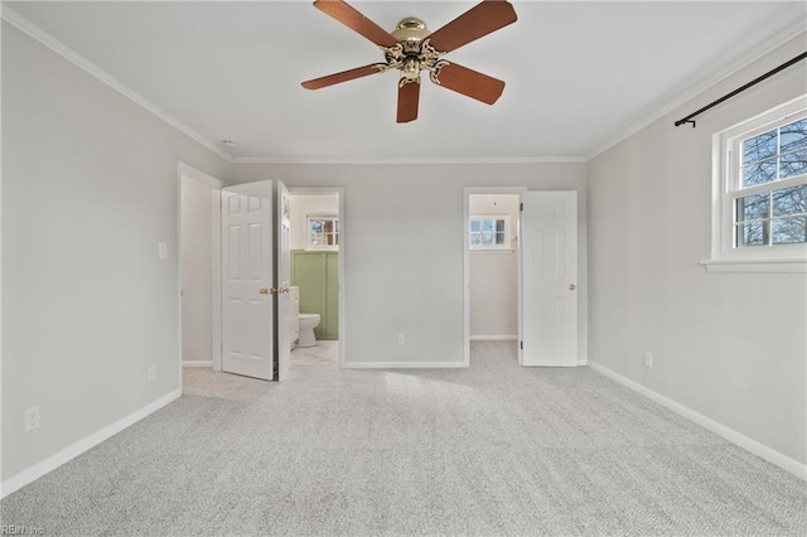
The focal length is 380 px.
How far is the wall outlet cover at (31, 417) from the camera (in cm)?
201.0
